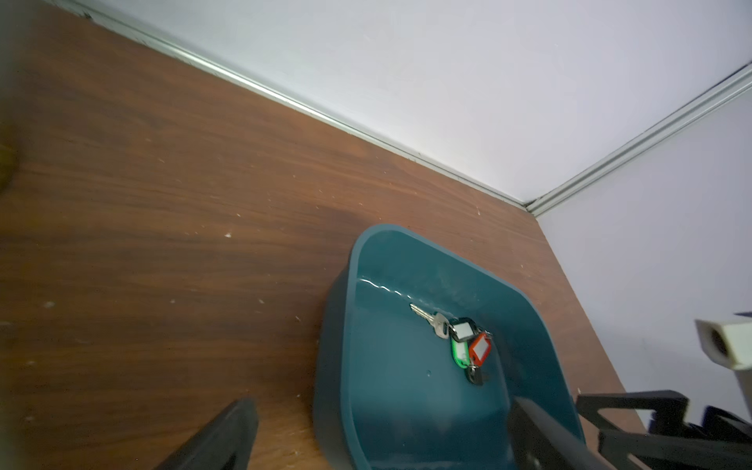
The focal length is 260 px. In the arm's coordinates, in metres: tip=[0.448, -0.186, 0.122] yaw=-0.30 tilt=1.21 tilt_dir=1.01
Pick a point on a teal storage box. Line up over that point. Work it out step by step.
Teal storage box: at (400, 412)
Going straight down, the gripper lands at: (281, 431)
Error right in the picture ~ 0.093 m
Error up in the picture ~ 0.017 m
Picture right, in the arm's axes = (cos(yaw), sin(yaw)) = (cos(-0.30), sin(-0.30)) = (0.955, -0.296)
Picture up, in the arm's axes = (-sin(yaw), cos(yaw)) = (0.296, 0.955)
Move = error right * picture right + error up * picture up = 0.093 * (0.955, -0.296) + 0.017 * (0.296, 0.955) = (0.094, -0.011) m
New position = tip + move = (0.448, -0.186) + (0.094, -0.011) = (0.542, -0.197) m
Length of the move = sqrt(0.094**2 + (-0.011)**2) = 0.095 m
Lined up before the move (within 0.02 m)? 0.095 >= 0.02, so no
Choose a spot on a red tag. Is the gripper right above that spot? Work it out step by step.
Red tag: at (481, 345)
Going straight down, the gripper lands at: (281, 431)
Error right in the picture ~ 0.205 m
Error up in the picture ~ 0.088 m
Picture right, in the arm's axes = (cos(yaw), sin(yaw)) = (cos(-0.30), sin(-0.30)) = (0.955, -0.296)
Picture up, in the arm's axes = (-sin(yaw), cos(yaw)) = (0.296, 0.955)
Move = error right * picture right + error up * picture up = 0.205 * (0.955, -0.296) + 0.088 * (0.296, 0.955) = (0.222, 0.023) m
New position = tip + move = (0.448, -0.186) + (0.222, 0.023) = (0.670, -0.163) m
Length of the move = sqrt(0.222**2 + 0.023**2) = 0.223 m
Lined up (within 0.02 m)? 0.223 >= 0.02, so no
